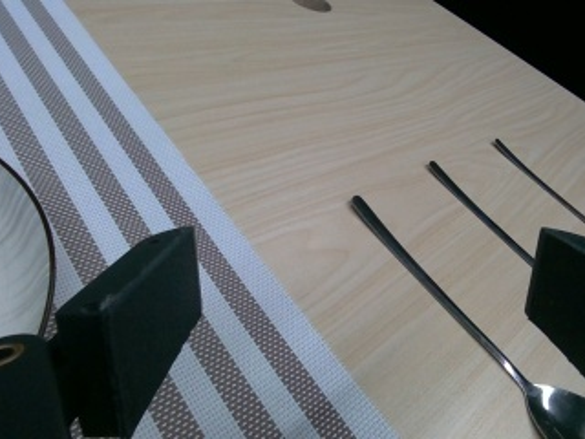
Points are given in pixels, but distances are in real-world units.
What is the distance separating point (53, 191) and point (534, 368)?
0.25 m

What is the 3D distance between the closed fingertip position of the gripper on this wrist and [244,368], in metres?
0.08

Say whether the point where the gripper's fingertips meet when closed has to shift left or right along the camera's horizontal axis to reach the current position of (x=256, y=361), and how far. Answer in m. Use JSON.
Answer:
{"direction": "left", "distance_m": 0.034}

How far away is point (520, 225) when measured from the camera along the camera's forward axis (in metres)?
0.27

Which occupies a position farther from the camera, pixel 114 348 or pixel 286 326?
pixel 286 326

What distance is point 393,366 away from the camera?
176 millimetres

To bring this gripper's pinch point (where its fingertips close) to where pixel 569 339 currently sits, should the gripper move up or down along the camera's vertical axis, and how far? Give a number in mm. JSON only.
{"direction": "down", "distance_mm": 18}

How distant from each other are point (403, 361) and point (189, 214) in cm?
12.6

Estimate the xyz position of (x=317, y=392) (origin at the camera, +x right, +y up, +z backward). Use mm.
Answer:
(10, -70, -161)

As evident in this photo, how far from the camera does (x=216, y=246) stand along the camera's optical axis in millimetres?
198

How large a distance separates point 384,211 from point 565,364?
5.08 inches

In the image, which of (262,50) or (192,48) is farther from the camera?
(262,50)

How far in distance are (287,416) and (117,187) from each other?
0.14 metres

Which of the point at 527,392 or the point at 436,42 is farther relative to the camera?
the point at 436,42

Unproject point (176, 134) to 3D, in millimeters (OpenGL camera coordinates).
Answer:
(-68, 50, -243)

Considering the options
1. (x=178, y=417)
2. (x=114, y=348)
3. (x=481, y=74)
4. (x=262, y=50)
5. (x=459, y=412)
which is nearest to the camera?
(x=114, y=348)

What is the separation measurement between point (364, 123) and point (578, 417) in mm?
226

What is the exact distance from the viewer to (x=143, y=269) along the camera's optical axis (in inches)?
2.93

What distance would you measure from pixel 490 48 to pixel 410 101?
24.7cm

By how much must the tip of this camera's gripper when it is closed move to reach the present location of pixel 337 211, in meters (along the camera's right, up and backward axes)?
(0.007, 0.012, -0.121)

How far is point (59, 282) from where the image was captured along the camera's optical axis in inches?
6.64

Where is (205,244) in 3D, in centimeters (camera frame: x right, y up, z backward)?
(-4.1, -1.2, -19.7)

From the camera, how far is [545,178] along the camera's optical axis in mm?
319

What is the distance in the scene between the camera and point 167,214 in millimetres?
203

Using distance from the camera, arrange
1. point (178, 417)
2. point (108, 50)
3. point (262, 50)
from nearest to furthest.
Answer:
point (178, 417), point (108, 50), point (262, 50)

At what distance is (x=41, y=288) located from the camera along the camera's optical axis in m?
0.14

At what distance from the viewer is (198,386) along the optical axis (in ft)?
0.50
